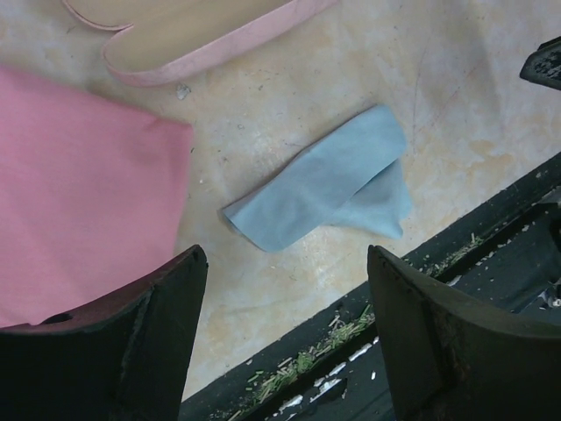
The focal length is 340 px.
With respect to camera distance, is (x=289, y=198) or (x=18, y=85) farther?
(x=289, y=198)

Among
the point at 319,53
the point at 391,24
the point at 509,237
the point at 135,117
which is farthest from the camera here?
the point at 509,237

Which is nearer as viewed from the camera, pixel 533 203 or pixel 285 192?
pixel 285 192

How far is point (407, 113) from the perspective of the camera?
0.837ft

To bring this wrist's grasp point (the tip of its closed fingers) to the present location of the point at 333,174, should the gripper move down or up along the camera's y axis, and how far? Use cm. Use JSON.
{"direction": "up", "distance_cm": 4.2}

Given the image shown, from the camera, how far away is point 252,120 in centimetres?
21.2

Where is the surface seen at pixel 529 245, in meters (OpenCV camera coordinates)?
(0.219, 0.030, 0.304)

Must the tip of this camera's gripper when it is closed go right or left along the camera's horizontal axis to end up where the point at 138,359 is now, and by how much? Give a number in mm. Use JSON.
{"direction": "left", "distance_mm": 36}

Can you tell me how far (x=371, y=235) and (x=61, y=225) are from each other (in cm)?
18.9

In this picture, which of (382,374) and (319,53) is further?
(382,374)

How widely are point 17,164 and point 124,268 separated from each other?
6.8 cm

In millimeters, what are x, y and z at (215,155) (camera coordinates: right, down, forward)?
(-42, -33, 205)

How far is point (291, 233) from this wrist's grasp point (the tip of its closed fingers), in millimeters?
64

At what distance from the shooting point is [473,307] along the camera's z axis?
0.082 m

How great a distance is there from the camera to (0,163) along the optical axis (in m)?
0.151

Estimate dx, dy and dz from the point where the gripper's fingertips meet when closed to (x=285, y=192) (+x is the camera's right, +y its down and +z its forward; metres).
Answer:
(-0.001, -0.030, 0.058)

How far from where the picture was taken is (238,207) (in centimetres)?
20.2

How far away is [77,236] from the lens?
0.167 metres

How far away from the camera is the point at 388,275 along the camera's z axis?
11.6 centimetres

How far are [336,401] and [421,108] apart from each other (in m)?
0.223

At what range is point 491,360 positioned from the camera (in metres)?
0.058

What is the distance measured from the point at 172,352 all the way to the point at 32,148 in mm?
118

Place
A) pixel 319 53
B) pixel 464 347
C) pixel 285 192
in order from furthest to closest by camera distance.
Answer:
pixel 319 53
pixel 285 192
pixel 464 347

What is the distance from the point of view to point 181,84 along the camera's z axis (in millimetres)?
197

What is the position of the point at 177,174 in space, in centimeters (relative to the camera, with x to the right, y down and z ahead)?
(-5.8, -1.9, 18.4)

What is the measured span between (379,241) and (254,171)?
0.106m

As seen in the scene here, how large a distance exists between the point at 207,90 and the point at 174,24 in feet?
0.125
